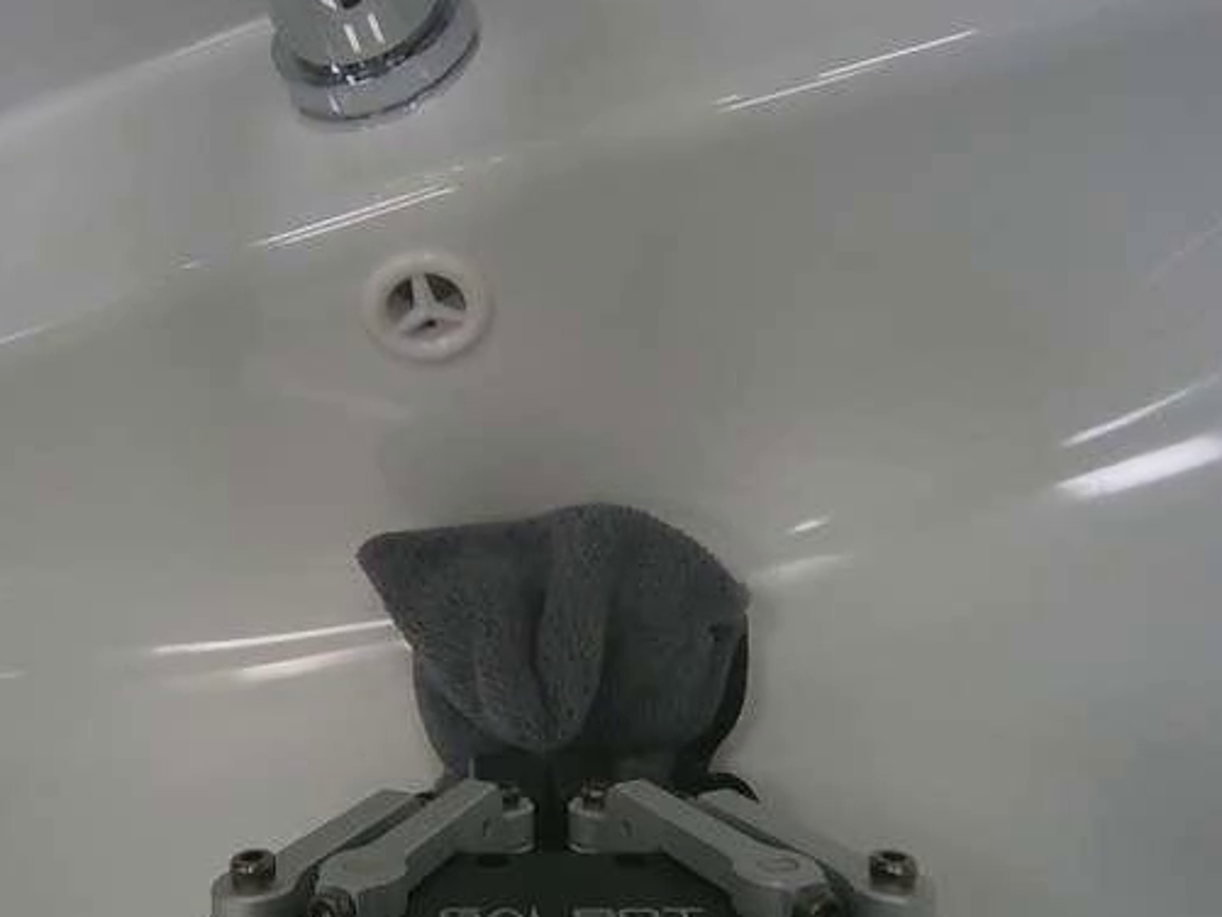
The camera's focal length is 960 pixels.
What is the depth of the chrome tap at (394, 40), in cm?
22.0
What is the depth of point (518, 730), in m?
0.175
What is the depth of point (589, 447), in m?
0.235
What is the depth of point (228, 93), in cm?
23.8
